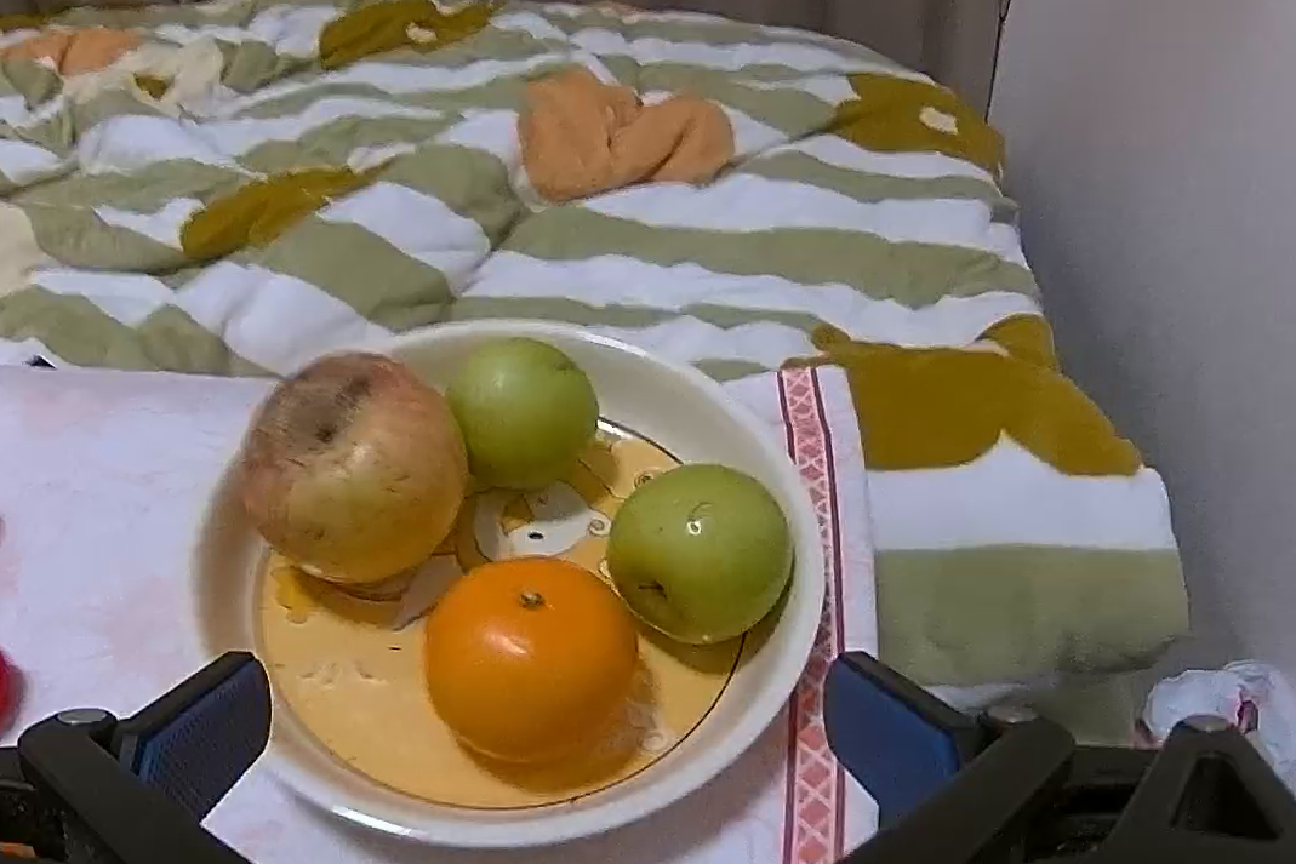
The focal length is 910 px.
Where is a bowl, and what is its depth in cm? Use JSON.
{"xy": [658, 400], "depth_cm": 33.2}
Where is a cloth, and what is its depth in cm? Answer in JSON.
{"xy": [591, 137], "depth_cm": 83.3}
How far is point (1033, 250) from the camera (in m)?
1.018
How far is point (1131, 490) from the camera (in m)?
0.431
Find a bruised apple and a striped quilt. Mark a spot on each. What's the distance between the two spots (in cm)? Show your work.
Bruised apple: pixel (355, 455), depth ≈ 25.8 cm
Striped quilt: pixel (268, 176), depth ≈ 84.8 cm
Gap in the image plane ≈ 35.0 cm
Depth gap = 84.8 - 25.8 = 59.0 cm
Straight-line distance = sqrt(gap in the image plane^2 + depth gap^2) = sqrt(35.0^2 + 59.0^2) = 68.6 cm
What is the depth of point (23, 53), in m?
0.971
